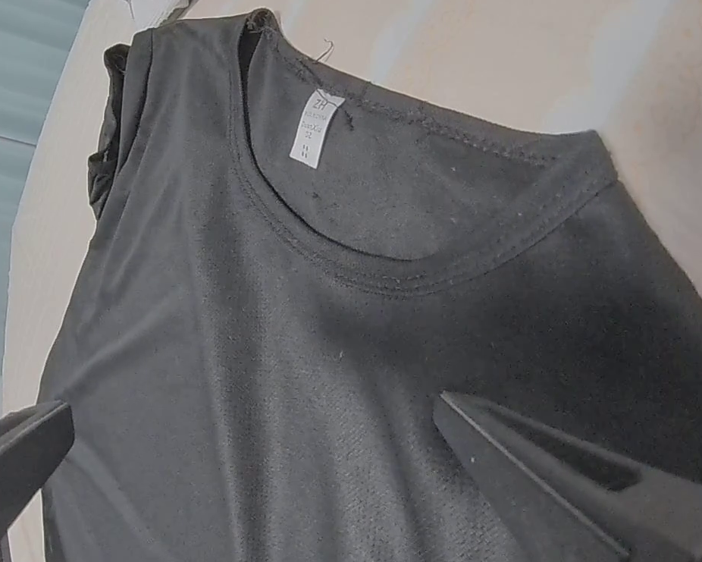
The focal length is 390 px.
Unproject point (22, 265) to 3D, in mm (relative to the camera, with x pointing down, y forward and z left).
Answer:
(-10, 816, 870)

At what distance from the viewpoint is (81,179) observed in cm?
42.3

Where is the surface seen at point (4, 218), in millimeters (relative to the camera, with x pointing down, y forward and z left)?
(-223, 1270, 1501)

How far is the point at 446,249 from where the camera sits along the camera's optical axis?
0.12 metres

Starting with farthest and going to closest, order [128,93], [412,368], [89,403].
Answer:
[89,403]
[128,93]
[412,368]

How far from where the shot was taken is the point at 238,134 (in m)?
0.19

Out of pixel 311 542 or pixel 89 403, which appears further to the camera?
pixel 89 403

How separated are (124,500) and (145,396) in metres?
0.09

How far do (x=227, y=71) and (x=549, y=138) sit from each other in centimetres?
17.2

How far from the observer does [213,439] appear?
0.567 ft

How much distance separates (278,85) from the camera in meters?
0.17

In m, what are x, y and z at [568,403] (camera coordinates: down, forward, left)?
(0.031, 0.095, -0.054)

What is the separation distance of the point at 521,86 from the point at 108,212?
310 mm

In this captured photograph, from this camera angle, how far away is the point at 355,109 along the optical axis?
5.68 inches

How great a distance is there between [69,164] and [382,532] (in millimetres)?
662

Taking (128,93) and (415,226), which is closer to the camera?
(415,226)

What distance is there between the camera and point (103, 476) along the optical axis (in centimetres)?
26.4

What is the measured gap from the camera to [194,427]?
186 mm

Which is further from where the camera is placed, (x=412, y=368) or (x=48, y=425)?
(x=412, y=368)

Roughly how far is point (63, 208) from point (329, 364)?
575 mm

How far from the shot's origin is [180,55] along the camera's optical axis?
0.23 meters

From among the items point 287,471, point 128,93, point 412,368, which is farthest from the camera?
point 128,93

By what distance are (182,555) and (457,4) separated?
0.944 ft
